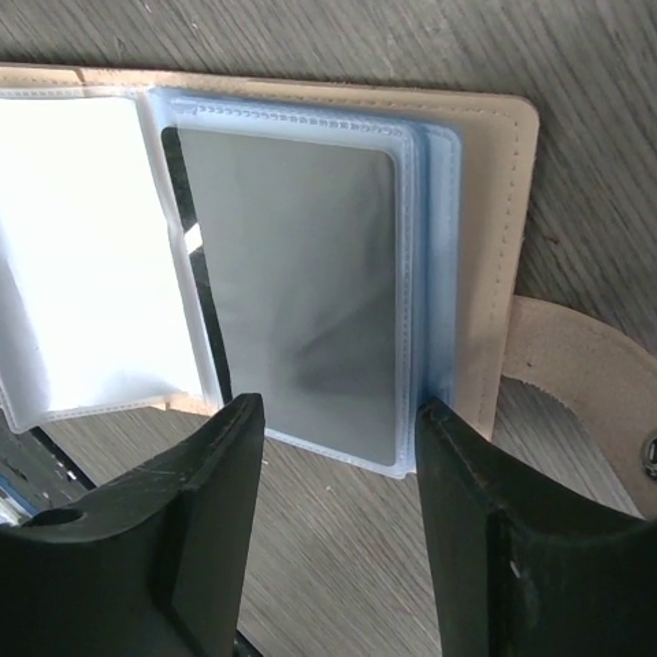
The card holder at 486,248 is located 0.056 metres from the end effector's fingertips.
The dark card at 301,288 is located 0.033 metres from the end effector's fingertips.
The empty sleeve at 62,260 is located 0.081 metres from the end effector's fingertips.
